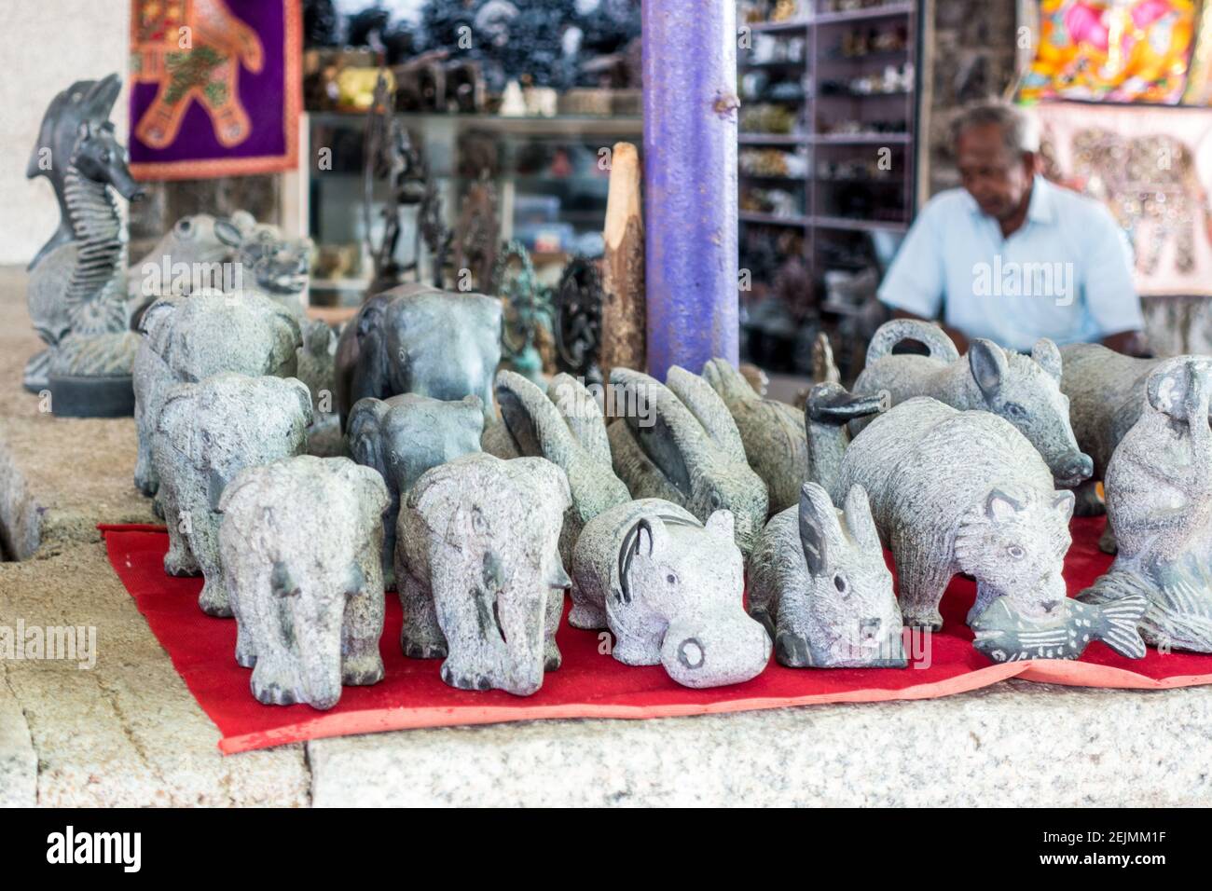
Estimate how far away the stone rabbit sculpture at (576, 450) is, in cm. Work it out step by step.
Endpoints: (499, 370), (575, 544)
Actual span ≈ 30.2 cm
Span in the image = sqrt((575 - 499)^2 + (544 - 370)^2) = 190 px
Focal length ≈ 1330 px
Distance = focal length * actual span / span in the image = 1330 * 30.2 / 190 = 211.4 cm
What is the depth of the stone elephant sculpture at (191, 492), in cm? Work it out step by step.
Endpoints: (302, 382), (201, 609)
Actual span ≈ 34.9 cm
Span in the image = sqrt((302 - 201)^2 + (609 - 382)^2) = 248 px
Distance = focal length * actual span / span in the image = 1330 * 34.9 / 248 = 187.2 cm
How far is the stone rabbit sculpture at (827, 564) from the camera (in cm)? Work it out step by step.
Endpoints: (819, 484), (820, 669)
Actual span ≈ 24.9 cm
Span in the image = sqrt((820 - 819)^2 + (669 - 484)^2) = 185 px
Distance = focal length * actual span / span in the image = 1330 * 24.9 / 185 = 179.0 cm
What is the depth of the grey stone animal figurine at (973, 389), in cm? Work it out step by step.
Endpoints: (865, 357), (1093, 462)
Actual span ≈ 40.6 cm
Span in the image = sqrt((1093 - 865)^2 + (462 - 357)^2) = 251 px
Distance = focal length * actual span / span in the image = 1330 * 40.6 / 251 = 215.1 cm
